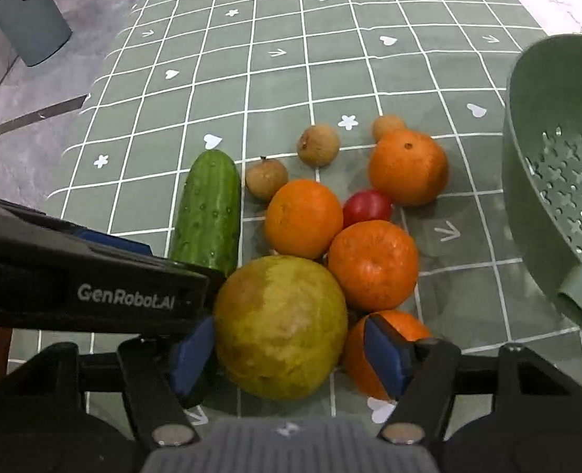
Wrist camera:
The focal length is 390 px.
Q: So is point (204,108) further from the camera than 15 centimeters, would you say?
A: yes
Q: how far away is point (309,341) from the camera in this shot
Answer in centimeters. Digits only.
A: 14.1
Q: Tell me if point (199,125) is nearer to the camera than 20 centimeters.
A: no
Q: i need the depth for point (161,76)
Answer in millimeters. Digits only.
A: 329
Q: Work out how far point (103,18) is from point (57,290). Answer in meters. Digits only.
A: 1.665
